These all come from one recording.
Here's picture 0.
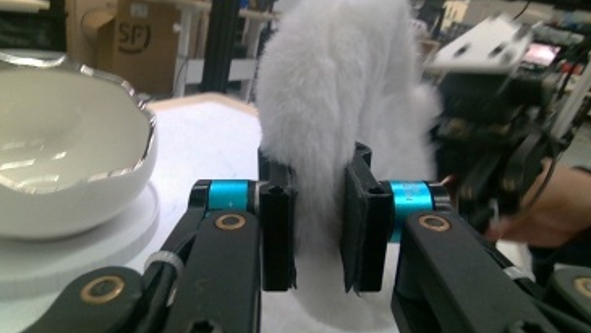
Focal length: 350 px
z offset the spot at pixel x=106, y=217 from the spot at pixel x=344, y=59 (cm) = 11.9
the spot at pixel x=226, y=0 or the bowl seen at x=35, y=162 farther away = spot at pixel x=226, y=0
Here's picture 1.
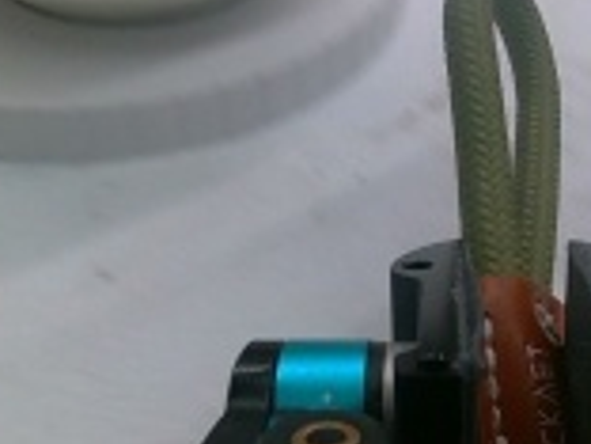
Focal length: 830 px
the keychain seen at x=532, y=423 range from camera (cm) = 9.1
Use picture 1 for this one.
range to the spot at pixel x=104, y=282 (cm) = 17.7
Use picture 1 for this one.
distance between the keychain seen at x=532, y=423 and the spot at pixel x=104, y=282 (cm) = 10.8
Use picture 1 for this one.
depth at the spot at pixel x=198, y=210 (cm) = 19.1
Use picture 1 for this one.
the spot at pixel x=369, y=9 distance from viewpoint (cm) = 22.6
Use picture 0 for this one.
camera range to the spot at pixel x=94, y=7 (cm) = 227.1
